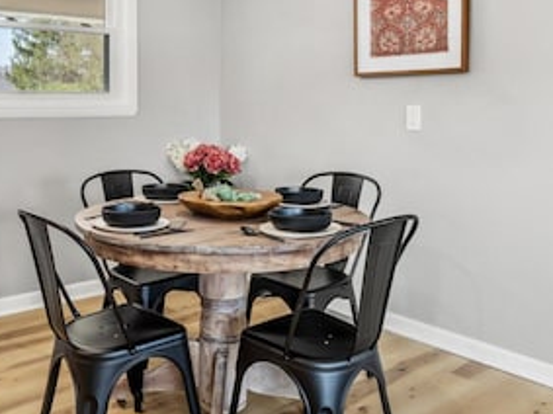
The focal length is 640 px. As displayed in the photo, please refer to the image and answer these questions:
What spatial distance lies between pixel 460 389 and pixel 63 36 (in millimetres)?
2925

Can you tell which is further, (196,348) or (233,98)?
(233,98)

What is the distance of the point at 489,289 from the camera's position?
313 cm

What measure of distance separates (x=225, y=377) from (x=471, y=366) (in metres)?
1.31

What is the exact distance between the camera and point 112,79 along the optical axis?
3998mm

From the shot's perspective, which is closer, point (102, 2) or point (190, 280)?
point (190, 280)

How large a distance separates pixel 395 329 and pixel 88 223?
1.91 m

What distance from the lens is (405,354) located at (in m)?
3.27

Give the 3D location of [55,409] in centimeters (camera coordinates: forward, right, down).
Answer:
(258, -89, 80)

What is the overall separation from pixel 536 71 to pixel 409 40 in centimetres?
67

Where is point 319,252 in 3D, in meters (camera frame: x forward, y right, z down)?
(1.81, 0.11, 0.12)

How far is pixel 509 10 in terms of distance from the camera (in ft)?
9.47

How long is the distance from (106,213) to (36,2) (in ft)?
6.82

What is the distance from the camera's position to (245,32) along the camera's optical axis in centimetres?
424

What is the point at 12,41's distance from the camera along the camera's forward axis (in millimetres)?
3570

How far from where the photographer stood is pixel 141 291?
267 cm

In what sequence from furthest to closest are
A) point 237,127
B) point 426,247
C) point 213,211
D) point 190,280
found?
1. point 237,127
2. point 426,247
3. point 190,280
4. point 213,211

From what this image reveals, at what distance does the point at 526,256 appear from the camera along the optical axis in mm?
2981

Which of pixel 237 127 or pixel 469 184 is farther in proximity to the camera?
pixel 237 127

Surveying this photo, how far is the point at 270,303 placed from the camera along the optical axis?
403 centimetres

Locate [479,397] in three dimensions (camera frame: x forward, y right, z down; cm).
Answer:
(284, 83, 77)

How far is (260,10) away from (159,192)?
1842 millimetres

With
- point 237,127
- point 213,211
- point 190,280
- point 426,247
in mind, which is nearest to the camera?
point 213,211
